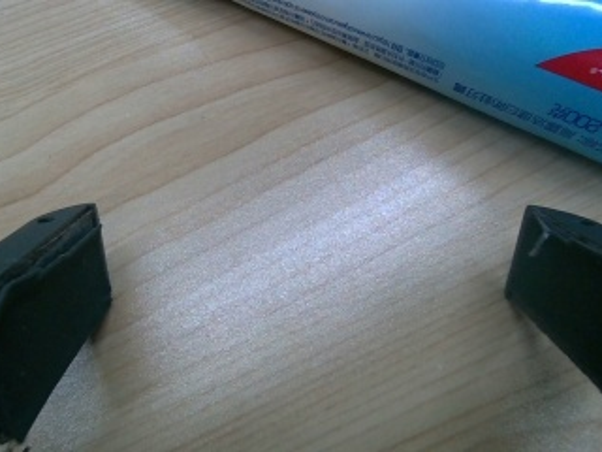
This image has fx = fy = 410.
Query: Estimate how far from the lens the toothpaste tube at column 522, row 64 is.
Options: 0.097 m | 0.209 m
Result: 0.097 m
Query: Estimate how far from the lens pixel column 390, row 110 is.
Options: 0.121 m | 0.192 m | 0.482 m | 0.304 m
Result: 0.121 m
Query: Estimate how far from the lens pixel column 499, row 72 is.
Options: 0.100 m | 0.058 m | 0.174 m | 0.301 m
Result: 0.100 m
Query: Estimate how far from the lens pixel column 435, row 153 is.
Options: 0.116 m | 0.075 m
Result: 0.116 m
